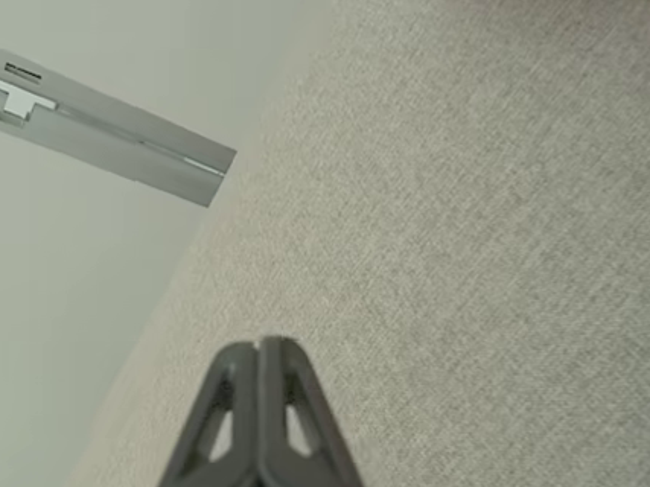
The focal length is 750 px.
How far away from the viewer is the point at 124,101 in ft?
2.451

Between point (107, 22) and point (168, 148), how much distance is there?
13.9 centimetres

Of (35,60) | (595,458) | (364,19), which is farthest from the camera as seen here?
(35,60)

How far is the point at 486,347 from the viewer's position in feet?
0.679

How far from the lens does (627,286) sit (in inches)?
7.05

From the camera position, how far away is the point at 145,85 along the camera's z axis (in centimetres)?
75.1

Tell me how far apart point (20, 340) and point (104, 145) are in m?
0.237

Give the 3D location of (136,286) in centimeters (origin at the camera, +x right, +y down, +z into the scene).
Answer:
(-20.9, 4.9, 81.9)

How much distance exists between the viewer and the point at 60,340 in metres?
0.819

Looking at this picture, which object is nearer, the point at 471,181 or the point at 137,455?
the point at 471,181

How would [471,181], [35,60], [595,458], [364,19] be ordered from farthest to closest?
[35,60]
[364,19]
[471,181]
[595,458]

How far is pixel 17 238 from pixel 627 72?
2.159 ft

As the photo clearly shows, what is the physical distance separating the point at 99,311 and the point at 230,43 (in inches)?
12.65

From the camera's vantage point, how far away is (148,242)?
31.32 inches

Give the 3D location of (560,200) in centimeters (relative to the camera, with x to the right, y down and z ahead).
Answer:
(6.0, -1.1, 20.3)

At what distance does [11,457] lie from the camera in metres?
0.868

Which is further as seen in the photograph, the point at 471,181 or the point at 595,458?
the point at 471,181

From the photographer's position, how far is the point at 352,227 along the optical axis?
0.282 m

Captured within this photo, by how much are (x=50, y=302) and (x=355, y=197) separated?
0.591 metres

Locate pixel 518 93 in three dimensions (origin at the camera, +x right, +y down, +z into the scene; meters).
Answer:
(0.055, -0.043, 0.231)

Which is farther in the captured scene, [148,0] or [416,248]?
[148,0]

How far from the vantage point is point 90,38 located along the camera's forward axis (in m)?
0.710

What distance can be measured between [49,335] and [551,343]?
72.0cm
